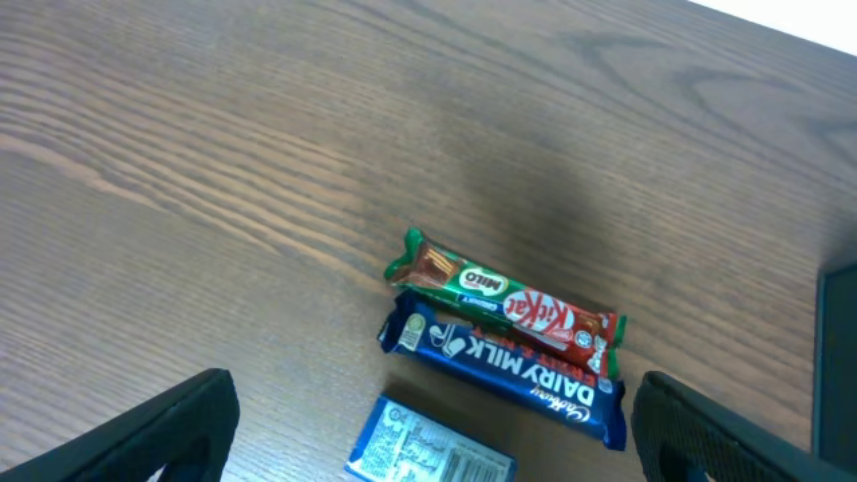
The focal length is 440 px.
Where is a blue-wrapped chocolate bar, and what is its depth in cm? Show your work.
Location: (525, 375)
Edges: (500, 395), (521, 346)
Size in the image = sqrt((521 - 500)^2 + (395 - 346)^2) = 53 px
Actual size ≈ 2.9 cm
Distance from the camera = focal length * actual size / size in the image = 440 * 2.9 / 53 = 24.1 cm
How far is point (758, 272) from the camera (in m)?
0.29
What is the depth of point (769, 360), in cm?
26.9
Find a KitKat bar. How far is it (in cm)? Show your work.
Location: (510, 308)
Edges: (401, 257), (614, 348)
Size in the image = sqrt((614 - 401)^2 + (348 - 257)^2) = 232 px
Actual size ≈ 13.2 cm
Distance from the camera = focal length * actual size / size in the image = 440 * 13.2 / 232 = 25.0 cm
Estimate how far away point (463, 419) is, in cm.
23.7
